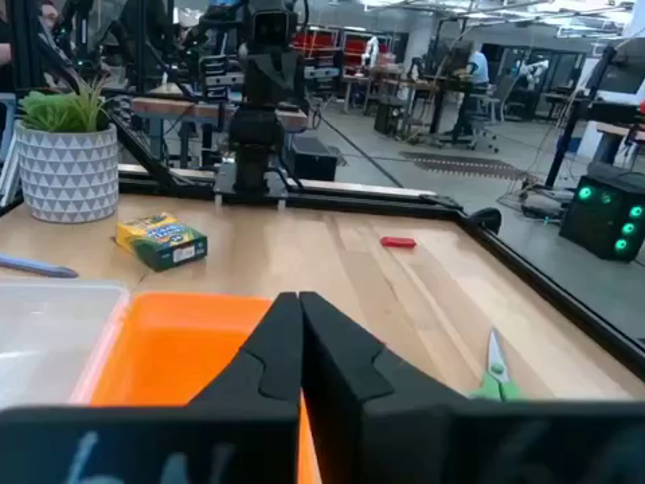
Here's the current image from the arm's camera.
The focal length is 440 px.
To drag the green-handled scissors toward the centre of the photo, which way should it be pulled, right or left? left
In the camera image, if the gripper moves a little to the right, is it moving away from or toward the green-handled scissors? toward
